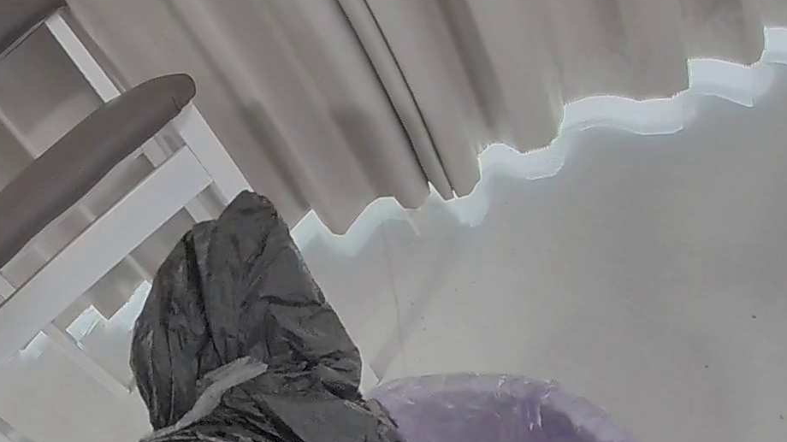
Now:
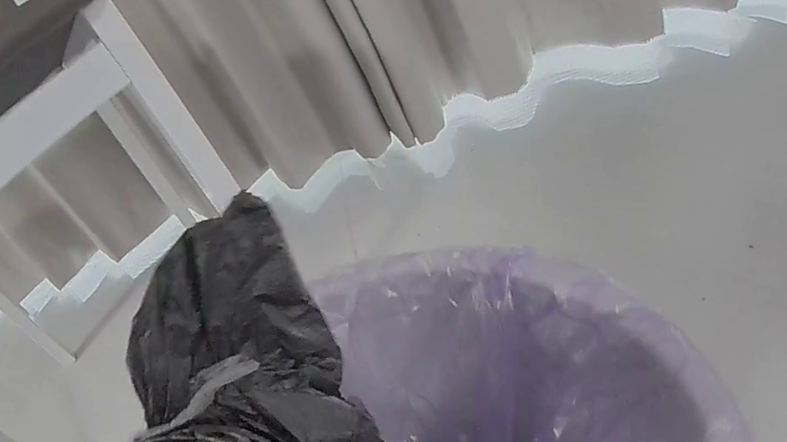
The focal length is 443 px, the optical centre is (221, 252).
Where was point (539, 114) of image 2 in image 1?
[569, 163]
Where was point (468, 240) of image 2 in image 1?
[500, 295]
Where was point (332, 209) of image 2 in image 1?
[372, 256]
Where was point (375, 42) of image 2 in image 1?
[418, 103]
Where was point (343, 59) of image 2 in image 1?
[387, 117]
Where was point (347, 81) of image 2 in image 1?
[390, 137]
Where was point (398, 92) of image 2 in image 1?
[438, 150]
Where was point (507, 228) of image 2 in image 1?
[536, 286]
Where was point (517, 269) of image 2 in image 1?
[547, 399]
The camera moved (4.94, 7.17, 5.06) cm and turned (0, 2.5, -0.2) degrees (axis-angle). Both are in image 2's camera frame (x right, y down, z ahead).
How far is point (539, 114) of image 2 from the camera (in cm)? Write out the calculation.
Match in image 1: (569, 163)
Lens distortion: too large to triangulate
Depth by eye: about 54.4 cm
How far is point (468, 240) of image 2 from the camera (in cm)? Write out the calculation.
Match in image 1: (500, 295)
Lens distortion: too large to triangulate
Depth by eye: about 48.1 cm
